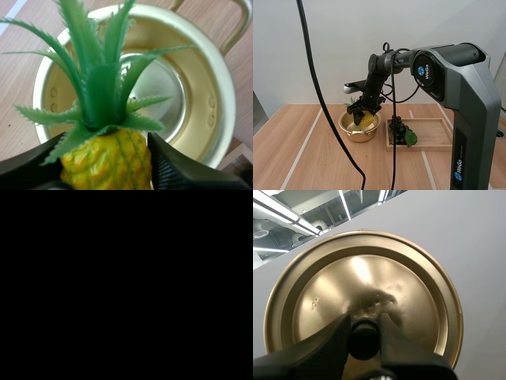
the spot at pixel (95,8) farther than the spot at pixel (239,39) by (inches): 1
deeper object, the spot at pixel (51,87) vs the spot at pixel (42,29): spot at pixel (42,29)
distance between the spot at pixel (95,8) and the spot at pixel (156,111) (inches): 6
